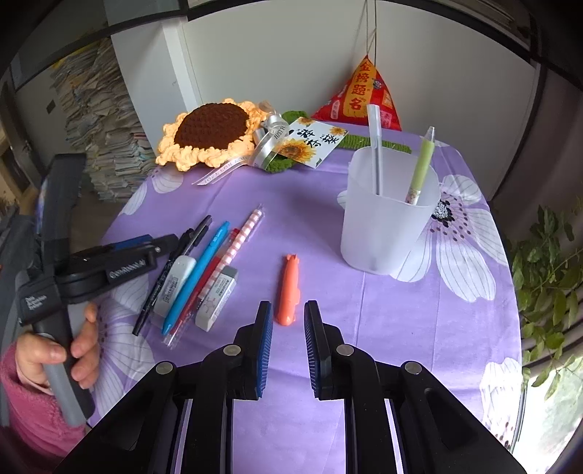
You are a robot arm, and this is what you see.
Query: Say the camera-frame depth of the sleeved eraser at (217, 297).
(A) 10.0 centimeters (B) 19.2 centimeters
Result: B
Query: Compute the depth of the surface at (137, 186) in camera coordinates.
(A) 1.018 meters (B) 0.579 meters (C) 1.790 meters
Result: A
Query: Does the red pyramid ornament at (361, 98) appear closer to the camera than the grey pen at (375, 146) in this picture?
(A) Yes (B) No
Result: B
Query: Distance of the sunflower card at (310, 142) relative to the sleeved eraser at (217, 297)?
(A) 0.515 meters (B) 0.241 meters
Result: B
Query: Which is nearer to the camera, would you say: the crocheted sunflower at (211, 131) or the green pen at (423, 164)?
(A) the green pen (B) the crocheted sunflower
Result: A
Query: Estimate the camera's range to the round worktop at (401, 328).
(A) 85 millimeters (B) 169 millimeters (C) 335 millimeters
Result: B
